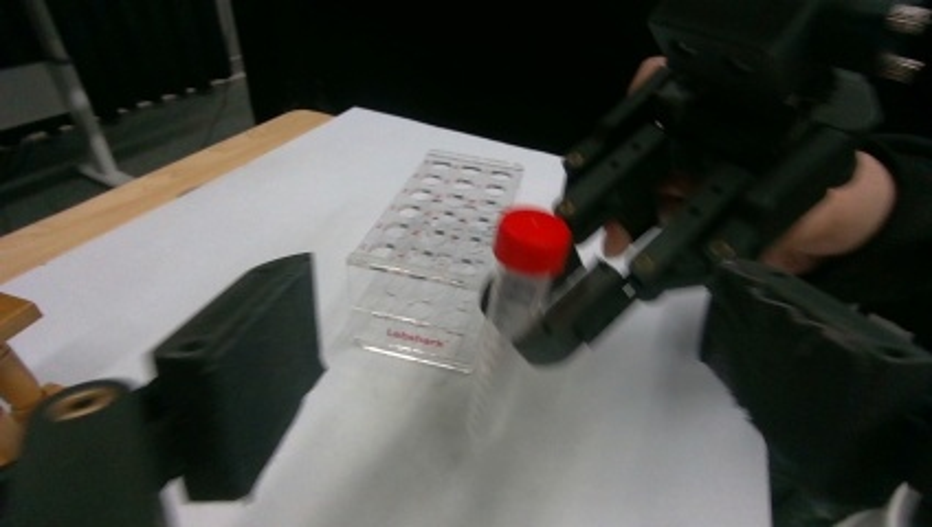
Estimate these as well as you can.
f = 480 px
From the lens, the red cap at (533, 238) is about 0.135 m away.
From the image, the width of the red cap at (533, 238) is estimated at 0.021 m.
